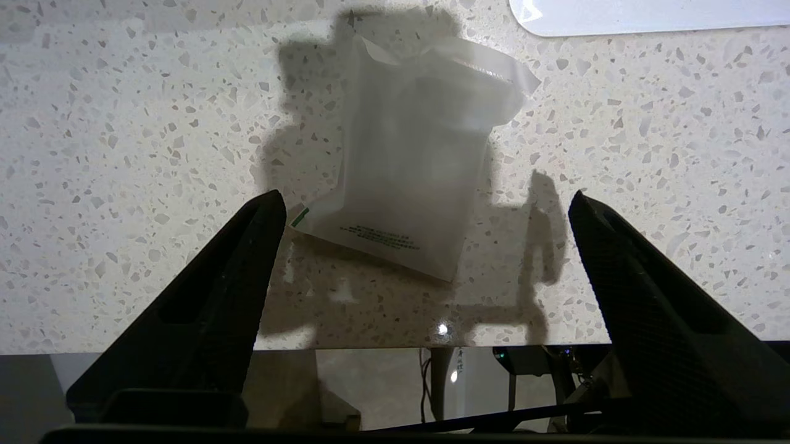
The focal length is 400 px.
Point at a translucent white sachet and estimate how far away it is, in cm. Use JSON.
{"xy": [413, 166], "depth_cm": 13.8}
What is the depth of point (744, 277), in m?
0.169
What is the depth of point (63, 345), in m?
0.191
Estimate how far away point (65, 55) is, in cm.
15.1
